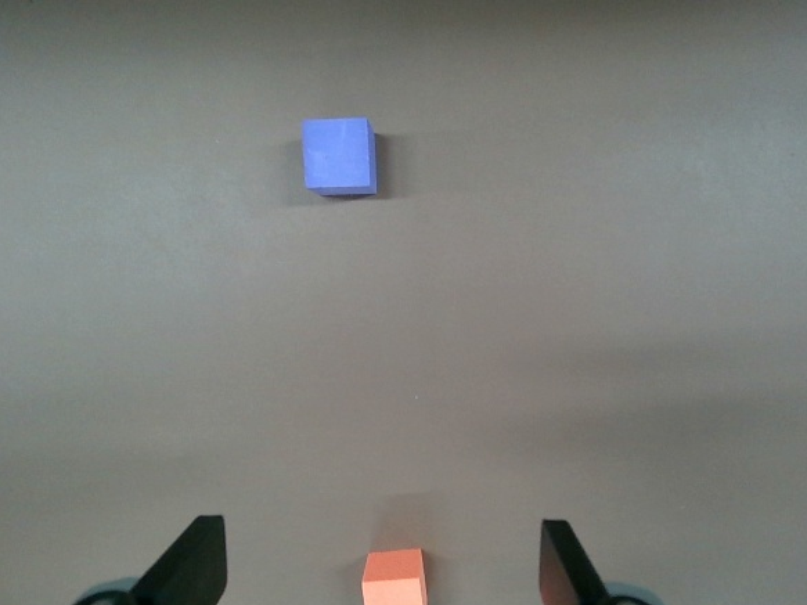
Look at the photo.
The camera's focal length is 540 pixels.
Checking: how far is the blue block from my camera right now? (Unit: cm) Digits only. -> 48.2
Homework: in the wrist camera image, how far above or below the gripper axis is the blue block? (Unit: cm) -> 19.3 up
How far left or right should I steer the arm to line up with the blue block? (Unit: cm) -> 6.2 to the left
